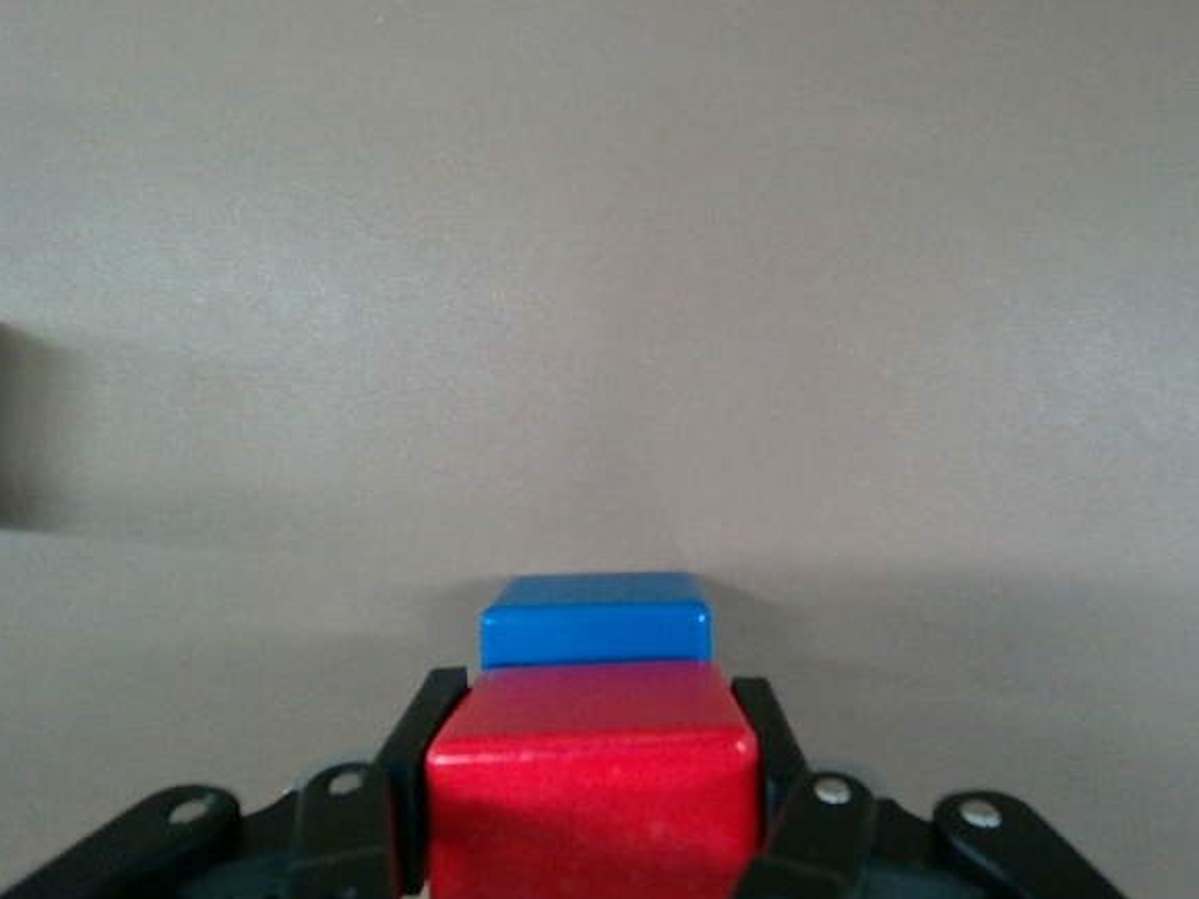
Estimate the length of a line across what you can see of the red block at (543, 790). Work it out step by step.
Physical size ≈ 5.1 cm
Opposite edges: (428, 790), (757, 790)
Size in the image = 757 - 428 = 329 px
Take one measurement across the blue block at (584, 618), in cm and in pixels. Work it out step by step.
Physical size ≈ 5.0 cm
Opposite edges: (483, 623), (710, 614)
Size in the image = √((710 - 483)² + (623 - 614)²) = 227 px
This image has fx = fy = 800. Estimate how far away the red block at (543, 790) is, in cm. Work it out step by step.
Distance from the camera = focal length × physical size / size in the image = 800 × 5.1 / 329 = 12.4 cm
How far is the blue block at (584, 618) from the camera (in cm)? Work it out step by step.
Distance from the camera = focal length × physical size / size in the image = 800 × 5.0 / 227 = 17.6 cm
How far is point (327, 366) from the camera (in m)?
0.221
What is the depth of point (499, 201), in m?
0.223
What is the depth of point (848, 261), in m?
0.226
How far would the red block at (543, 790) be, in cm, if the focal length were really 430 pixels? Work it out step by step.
Distance from the camera = focal length × physical size / size in the image = 430 × 5.1 / 329 = 6.7 cm
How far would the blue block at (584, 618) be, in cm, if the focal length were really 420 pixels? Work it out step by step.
Distance from the camera = focal length × physical size / size in the image = 420 × 5.0 / 227 = 9.3 cm
